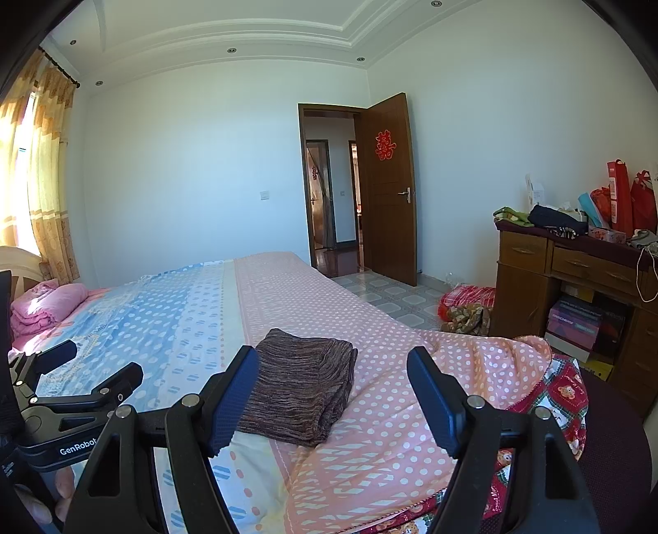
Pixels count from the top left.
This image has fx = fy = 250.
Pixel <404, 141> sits 213 centimetres from the camera.
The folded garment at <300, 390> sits 41 centimetres from the camera.
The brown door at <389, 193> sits 255 centimetres from the camera.
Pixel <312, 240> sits 277 centimetres from the camera.
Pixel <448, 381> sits 9 centimetres from the camera.
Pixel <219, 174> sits 218 centimetres from the camera.
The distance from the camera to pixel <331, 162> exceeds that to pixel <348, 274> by 89 centimetres.
